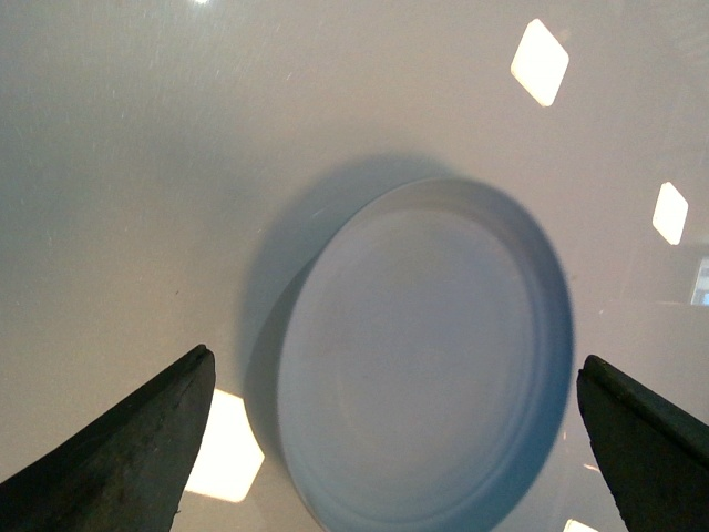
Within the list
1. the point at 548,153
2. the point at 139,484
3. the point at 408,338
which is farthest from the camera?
the point at 548,153

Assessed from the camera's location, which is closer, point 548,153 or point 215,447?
point 215,447

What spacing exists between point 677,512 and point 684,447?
12 millimetres

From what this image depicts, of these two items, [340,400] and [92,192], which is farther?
[340,400]

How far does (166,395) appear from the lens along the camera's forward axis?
81mm

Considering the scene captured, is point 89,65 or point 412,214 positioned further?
point 412,214

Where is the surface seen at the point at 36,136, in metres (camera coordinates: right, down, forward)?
(-0.119, -0.050, 0.163)

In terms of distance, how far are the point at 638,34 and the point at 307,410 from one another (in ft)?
1.31

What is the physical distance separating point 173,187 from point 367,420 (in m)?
0.15

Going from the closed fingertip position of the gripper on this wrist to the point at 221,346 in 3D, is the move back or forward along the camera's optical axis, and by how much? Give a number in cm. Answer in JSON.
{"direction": "forward", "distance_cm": 9.5}

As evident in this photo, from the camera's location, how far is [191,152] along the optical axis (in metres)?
0.19

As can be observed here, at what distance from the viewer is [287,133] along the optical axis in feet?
0.69

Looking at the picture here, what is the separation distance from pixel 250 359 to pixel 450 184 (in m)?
0.14

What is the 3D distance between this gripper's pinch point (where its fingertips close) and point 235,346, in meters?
0.12

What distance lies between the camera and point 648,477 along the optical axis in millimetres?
79

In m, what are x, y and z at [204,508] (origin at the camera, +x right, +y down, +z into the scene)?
(-0.066, 0.104, 0.194)

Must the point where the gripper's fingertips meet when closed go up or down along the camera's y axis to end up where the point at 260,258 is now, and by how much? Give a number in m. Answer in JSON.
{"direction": "up", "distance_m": 0.028}

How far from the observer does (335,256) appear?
21.8cm

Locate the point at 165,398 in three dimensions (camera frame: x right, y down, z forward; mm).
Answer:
(-34, 23, 80)

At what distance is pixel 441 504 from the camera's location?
0.818 feet

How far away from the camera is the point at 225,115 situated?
7.73 inches

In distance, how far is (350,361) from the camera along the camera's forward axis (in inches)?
8.81

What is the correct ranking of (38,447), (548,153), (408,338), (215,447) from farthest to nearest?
1. (548,153)
2. (408,338)
3. (215,447)
4. (38,447)

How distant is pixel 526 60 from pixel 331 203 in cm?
18.1

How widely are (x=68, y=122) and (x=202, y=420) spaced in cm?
13.9

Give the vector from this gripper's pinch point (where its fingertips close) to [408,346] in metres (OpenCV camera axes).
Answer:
(0.021, 0.019, 0.140)

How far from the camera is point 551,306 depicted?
0.902 feet
